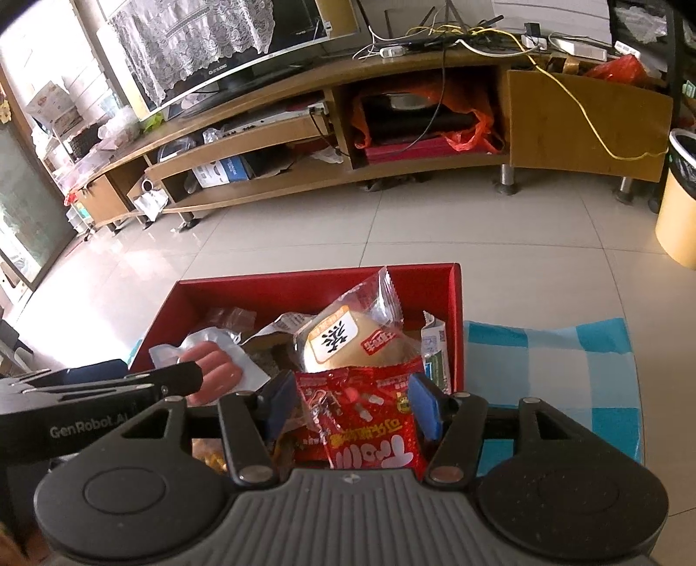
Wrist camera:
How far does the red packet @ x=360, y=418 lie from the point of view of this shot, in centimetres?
About 18 centimetres.
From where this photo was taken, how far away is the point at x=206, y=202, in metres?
About 0.96 metres.
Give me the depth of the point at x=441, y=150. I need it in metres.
About 0.70 metres.
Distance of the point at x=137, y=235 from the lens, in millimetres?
About 1306 millimetres.
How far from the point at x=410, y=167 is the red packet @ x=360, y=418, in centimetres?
About 70 centimetres.
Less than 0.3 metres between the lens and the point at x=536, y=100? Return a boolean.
False
